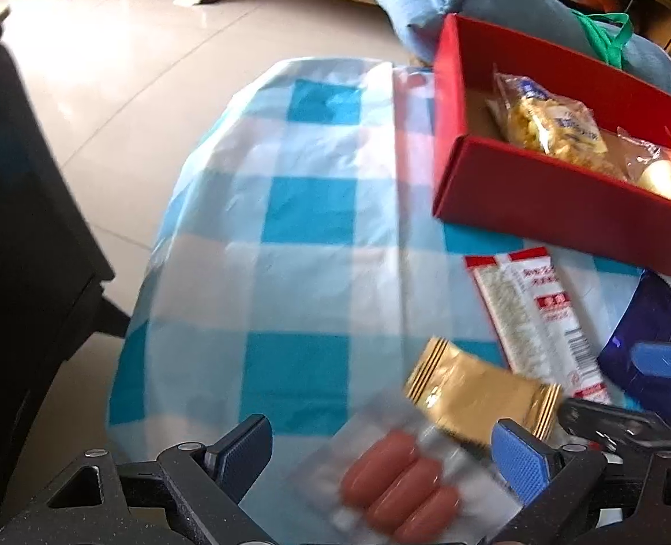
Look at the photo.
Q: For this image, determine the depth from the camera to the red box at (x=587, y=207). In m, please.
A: ~0.227 m
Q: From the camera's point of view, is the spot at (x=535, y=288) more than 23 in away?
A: no
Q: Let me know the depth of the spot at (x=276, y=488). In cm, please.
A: ~18.5 cm
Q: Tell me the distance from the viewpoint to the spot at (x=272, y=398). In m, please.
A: ~0.207 m
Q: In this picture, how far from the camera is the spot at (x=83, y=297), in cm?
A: ~34.7 cm
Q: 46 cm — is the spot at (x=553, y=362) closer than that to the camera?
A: yes
